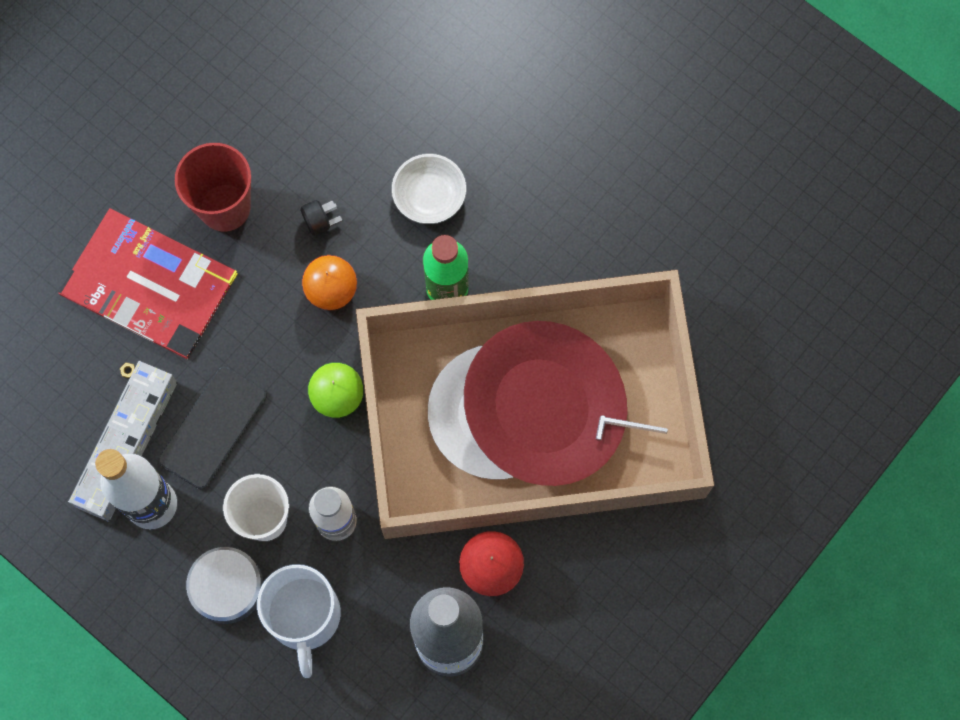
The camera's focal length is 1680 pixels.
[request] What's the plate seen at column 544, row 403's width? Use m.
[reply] 0.20 m
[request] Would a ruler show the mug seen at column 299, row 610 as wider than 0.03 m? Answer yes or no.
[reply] Yes
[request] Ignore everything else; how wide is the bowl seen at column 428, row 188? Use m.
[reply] 0.09 m
